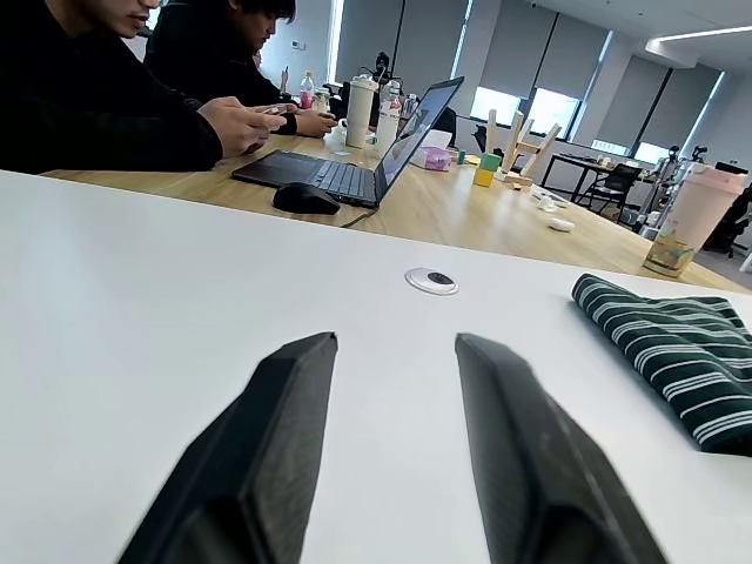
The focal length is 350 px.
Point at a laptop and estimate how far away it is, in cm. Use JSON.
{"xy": [354, 185], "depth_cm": 63.7}
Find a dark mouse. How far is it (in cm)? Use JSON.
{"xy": [296, 199], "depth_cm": 48.6}
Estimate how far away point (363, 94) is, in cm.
102.7
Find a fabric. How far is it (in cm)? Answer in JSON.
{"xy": [687, 346], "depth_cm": 27.9}
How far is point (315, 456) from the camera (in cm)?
8.1
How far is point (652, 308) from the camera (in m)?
0.345
